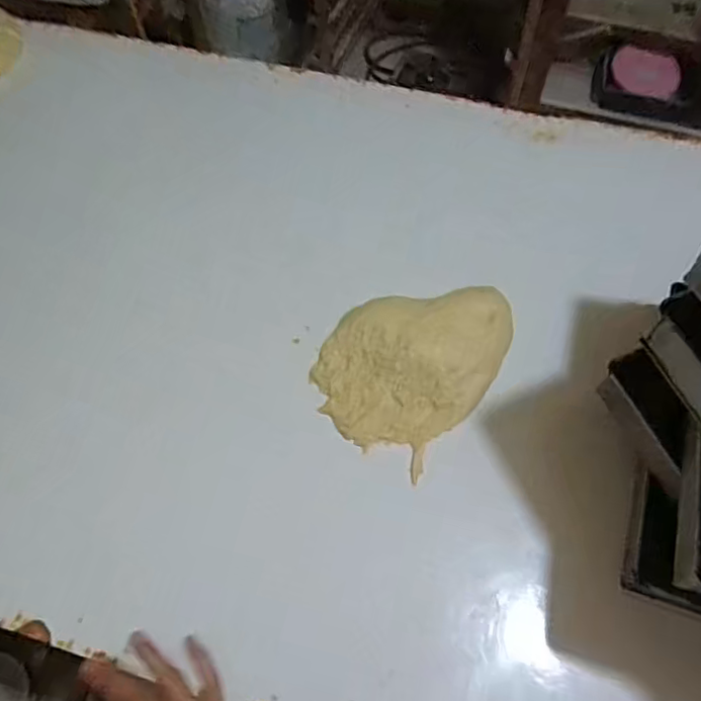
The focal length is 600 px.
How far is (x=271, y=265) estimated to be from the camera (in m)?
1.263

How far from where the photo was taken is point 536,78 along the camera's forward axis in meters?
1.762

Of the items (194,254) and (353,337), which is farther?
(194,254)

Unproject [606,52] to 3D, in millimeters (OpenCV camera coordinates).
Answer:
(878, -1024, 2045)

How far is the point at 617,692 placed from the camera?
0.641 m

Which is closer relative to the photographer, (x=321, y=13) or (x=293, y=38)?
(x=321, y=13)

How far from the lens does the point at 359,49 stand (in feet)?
7.303

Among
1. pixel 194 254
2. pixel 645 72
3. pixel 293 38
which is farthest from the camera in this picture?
pixel 293 38

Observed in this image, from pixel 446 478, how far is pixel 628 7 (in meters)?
1.935

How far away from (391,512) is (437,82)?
192.9cm

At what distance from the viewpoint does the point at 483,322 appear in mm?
800

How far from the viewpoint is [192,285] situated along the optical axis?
1190 millimetres

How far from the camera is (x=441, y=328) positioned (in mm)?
790

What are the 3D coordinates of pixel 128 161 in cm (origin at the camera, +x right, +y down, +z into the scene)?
(-41.2, -35.1, 111.3)

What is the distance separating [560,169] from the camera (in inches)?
42.12

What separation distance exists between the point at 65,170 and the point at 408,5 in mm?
1542

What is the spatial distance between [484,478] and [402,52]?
6.352 feet

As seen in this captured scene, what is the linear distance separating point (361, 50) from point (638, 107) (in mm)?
1016

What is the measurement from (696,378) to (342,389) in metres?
0.409

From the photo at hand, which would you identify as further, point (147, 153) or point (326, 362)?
point (147, 153)

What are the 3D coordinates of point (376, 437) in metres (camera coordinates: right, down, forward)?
(0.034, 0.111, 0.765)

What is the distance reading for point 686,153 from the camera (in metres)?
0.988

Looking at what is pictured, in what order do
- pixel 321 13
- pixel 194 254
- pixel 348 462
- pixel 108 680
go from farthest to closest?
pixel 321 13 > pixel 194 254 > pixel 348 462 > pixel 108 680
